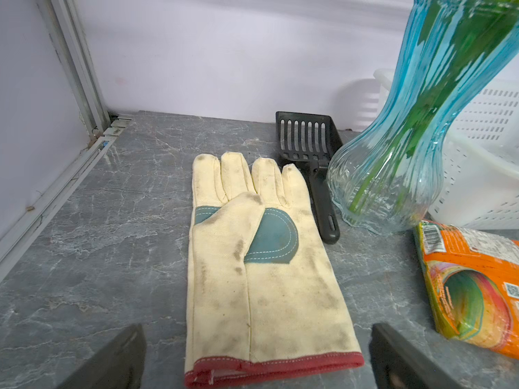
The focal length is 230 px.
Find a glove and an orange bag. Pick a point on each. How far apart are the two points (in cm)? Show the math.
Glove: pixel (271, 325), depth ≈ 18.1 cm
Orange bag: pixel (505, 295), depth ≈ 20.0 cm
Offset across the image ≈ 20.4 cm
Depth offset = 20.0 − 18.1 = 1.9 cm
Distance = √(offset across the image² + depth offset²) = √(20.4² + 1.9²) = 20.5 cm
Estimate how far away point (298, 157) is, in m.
0.334
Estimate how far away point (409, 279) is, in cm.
23.4
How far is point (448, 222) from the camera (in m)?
0.268
